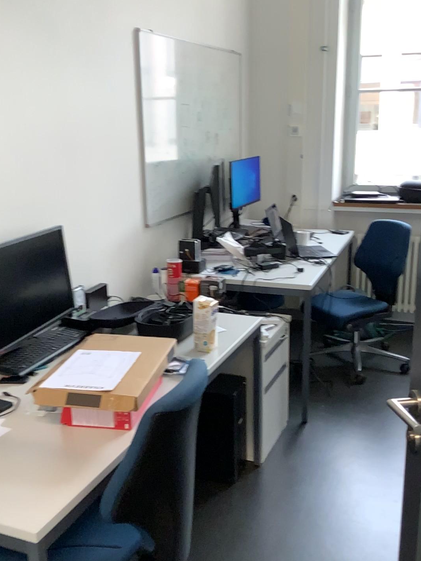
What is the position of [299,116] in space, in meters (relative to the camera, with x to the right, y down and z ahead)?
(0.66, -1.22, 4.64)

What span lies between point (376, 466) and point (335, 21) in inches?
125

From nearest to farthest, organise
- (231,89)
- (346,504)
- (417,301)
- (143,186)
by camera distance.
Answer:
(417,301)
(346,504)
(143,186)
(231,89)

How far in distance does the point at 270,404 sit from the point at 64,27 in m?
1.93

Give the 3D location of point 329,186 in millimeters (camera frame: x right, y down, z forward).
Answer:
(919, -727, 4832)

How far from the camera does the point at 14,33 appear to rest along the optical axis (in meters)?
2.30

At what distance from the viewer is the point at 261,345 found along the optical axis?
9.45ft

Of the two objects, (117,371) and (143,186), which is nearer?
(117,371)

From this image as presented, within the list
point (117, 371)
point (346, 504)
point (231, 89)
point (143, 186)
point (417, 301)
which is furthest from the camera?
point (231, 89)

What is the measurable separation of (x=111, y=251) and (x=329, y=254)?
1516mm

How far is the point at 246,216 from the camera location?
4.58 meters

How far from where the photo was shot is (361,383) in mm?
3857

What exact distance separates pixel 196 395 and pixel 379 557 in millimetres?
1194

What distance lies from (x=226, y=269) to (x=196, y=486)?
129 cm

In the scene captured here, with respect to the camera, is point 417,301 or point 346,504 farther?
point 346,504

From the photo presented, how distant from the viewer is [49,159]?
102 inches

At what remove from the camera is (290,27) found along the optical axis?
14.8 ft

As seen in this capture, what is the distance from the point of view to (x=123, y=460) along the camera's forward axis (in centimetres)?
169

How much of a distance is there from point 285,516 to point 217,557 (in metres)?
0.37

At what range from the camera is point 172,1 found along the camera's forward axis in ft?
11.3

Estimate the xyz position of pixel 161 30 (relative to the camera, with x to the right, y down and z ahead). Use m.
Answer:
(-0.26, -1.34, 3.34)

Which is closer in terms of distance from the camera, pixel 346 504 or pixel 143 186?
pixel 346 504

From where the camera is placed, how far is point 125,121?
10.2 feet
